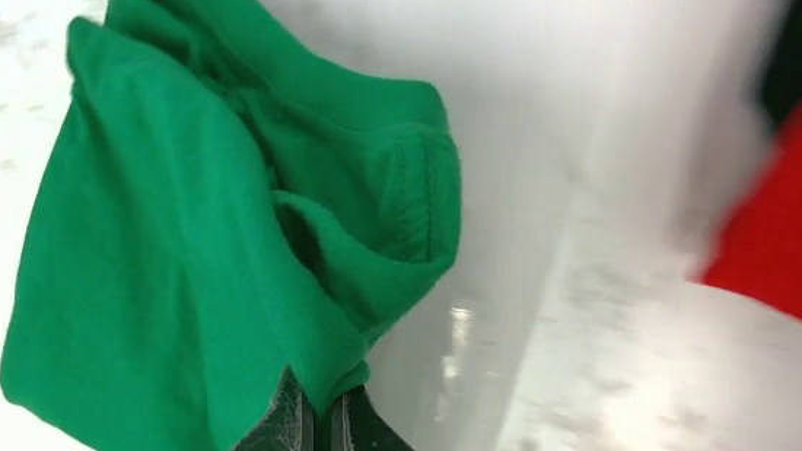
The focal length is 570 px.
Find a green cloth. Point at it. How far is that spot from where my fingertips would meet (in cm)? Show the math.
Where the fingertips would meet: pixel (325, 380), depth ≈ 14.9 cm
Green cloth: pixel (213, 142), depth ≈ 19.3 cm
Forward = object depth - fingertip depth = 19.3 - 14.9 = 4.4 cm
Right of the fingertips ≈ -3.8 cm
Down from the fingertips ≈ -7.4 cm
Total distance = sqrt(forward^2 + right^2 + down^2) = sqrt(4.4^2 + (-3.8)^2 + (-7.4)^2) = 9.4 cm
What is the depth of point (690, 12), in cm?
23.2
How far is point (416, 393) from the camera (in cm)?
28.1
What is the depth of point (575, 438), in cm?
27.4
